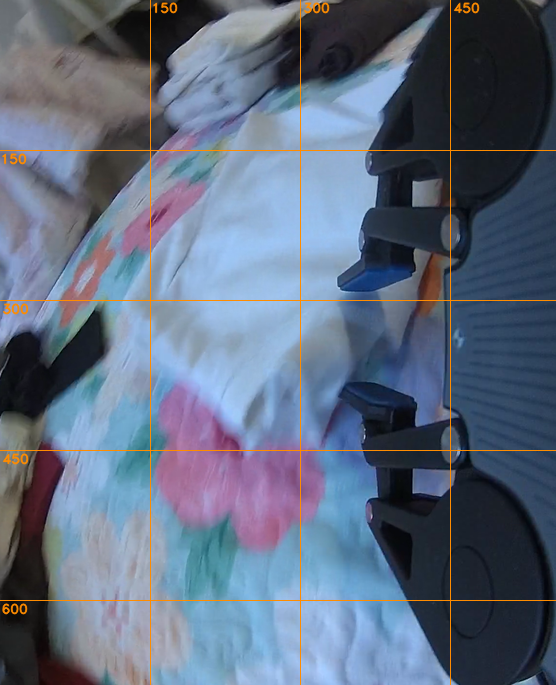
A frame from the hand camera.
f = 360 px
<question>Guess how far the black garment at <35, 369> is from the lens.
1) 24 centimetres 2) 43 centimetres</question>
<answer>2) 43 centimetres</answer>
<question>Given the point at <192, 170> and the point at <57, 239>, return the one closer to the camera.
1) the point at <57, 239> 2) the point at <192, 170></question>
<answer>2) the point at <192, 170></answer>
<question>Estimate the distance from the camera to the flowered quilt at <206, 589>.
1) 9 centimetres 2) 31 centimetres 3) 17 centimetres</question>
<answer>3) 17 centimetres</answer>
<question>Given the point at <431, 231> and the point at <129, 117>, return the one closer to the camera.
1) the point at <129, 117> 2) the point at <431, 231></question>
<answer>2) the point at <431, 231></answer>
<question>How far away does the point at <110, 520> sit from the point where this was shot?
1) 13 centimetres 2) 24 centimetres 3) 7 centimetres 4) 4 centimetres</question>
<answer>2) 24 centimetres</answer>
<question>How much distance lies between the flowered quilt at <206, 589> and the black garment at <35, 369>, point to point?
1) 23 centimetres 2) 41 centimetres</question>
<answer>2) 41 centimetres</answer>
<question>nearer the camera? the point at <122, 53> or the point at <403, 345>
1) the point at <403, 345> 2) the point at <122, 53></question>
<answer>1) the point at <403, 345></answer>
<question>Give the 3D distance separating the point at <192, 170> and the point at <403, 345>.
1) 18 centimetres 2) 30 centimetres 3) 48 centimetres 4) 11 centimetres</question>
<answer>3) 48 centimetres</answer>
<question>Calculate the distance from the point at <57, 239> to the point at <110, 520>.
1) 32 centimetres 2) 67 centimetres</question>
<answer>2) 67 centimetres</answer>
